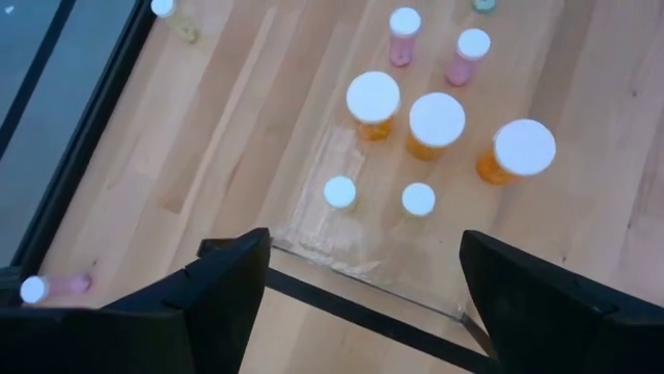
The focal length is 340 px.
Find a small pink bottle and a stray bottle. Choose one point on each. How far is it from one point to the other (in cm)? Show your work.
Small pink bottle: at (473, 43), depth ≈ 28.7 cm
Stray bottle: at (190, 36), depth ≈ 43.4 cm
Difference in the image plane ≈ 31.6 cm
Depth difference = 43.4 - 28.7 = 14.7 cm
Straight-line distance = √(difference in the image plane² + depth difference²) = √(31.6² + 14.7²) = 34.9 cm
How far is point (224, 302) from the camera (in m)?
0.07
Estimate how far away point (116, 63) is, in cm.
43.1
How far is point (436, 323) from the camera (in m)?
0.34
